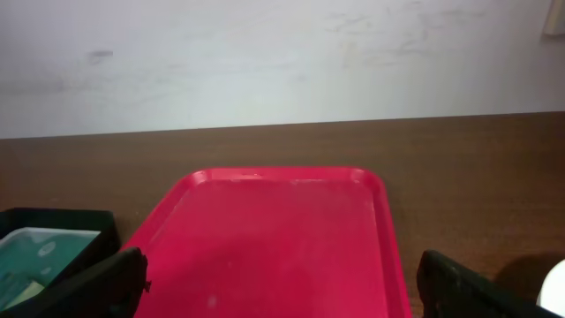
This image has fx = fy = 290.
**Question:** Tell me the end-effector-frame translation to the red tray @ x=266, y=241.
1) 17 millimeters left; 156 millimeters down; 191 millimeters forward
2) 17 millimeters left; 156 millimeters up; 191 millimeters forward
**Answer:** 1

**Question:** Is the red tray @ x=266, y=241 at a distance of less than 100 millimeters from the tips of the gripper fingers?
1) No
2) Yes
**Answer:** 1

